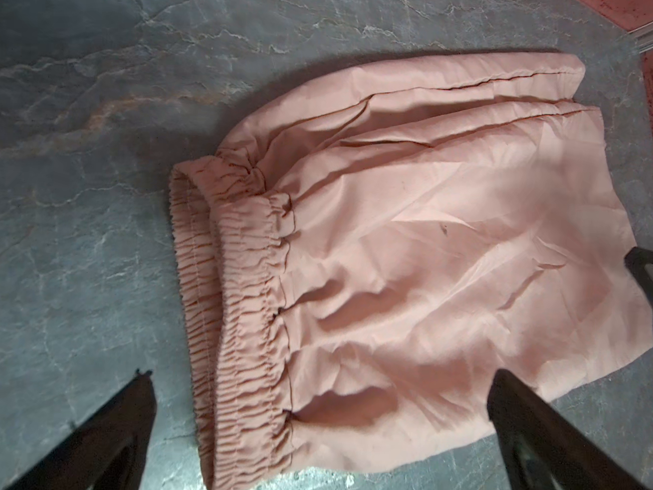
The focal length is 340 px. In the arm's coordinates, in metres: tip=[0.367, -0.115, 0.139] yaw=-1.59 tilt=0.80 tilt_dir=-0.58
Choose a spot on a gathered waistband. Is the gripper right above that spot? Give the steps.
Gathered waistband: at (235, 316)
Going straight down, the gripper lands at: (236, 340)
Offset right in the picture: about -0.001 m
Offset up in the picture: about 0.011 m
Picture right, in the arm's axes = (cos(yaw), sin(yaw)) = (cos(-1.59), sin(-1.59)) = (-0.019, -1.000)
Picture up, in the arm's axes = (-sin(yaw), cos(yaw)) = (1.000, -0.019)
Move = offset right * picture right + offset up * picture up = -0.001 * (-0.019, -1.000) + 0.011 * (1.000, -0.019) = (0.011, 0.001) m
Target = tip + move = (0.367, -0.115) + (0.011, 0.001) = (0.378, -0.114) m
Distance to move = sqrt(0.011^2 + 0.001^2) = 0.011 m
Lined up (within 0.02 m)? 0.011 < 0.02, so yes
